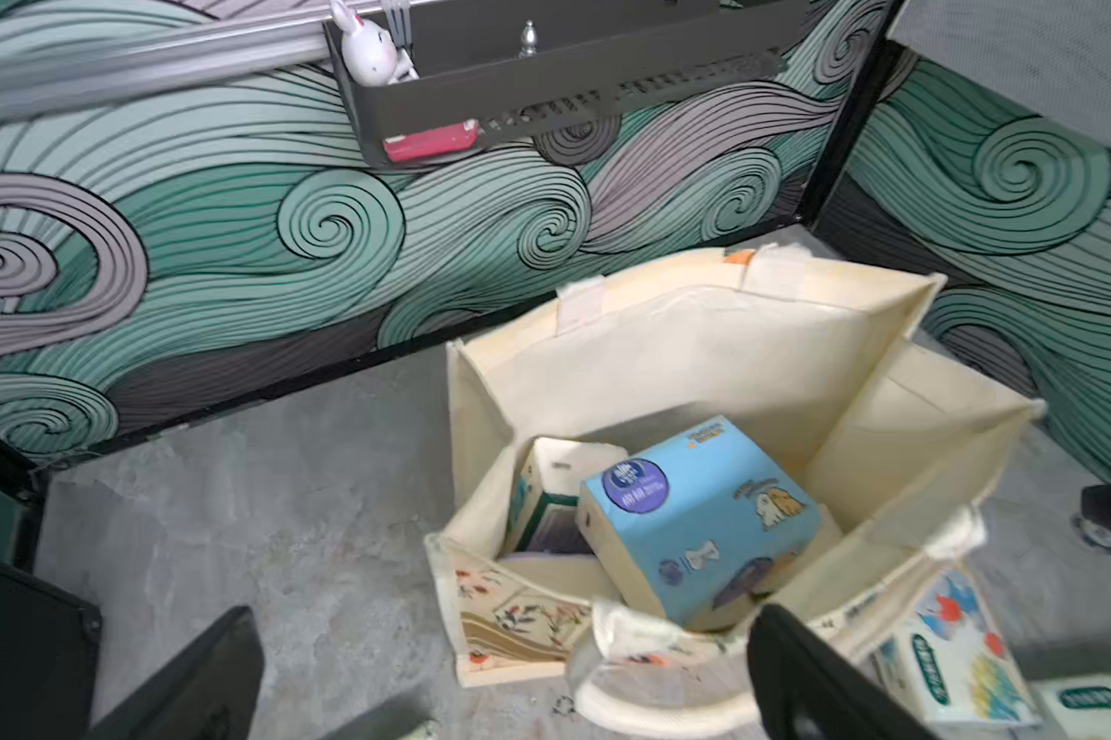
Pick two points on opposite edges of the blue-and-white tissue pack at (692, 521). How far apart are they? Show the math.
True span ≈ 14.0 cm
Edges: (619, 588), (766, 455)
Span in pixels = √((766 - 619)² + (588 - 455)²) = 198 px
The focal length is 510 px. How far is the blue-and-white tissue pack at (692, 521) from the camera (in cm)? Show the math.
Depth = focal length · true span / span in pixels = 510 · 14.0 / 198 = 36.1 cm
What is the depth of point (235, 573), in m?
0.522
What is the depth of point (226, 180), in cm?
49.6
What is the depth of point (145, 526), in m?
0.554
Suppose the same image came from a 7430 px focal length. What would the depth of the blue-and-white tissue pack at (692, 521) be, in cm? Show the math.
Depth = focal length · true span / span in pixels = 7430 · 14.0 / 198 = 525.4 cm
